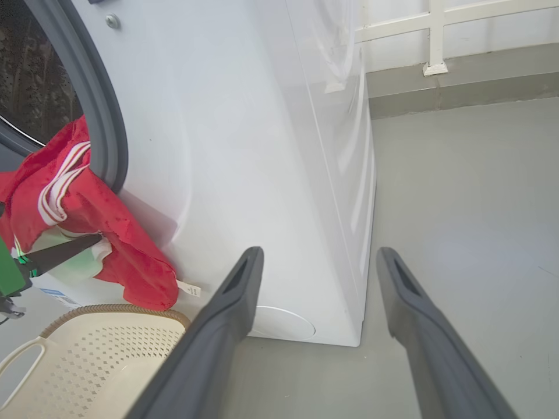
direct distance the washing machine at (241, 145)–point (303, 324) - 24.9 centimeters.
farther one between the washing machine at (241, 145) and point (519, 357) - Point (519, 357).
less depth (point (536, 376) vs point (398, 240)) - Point (536, 376).
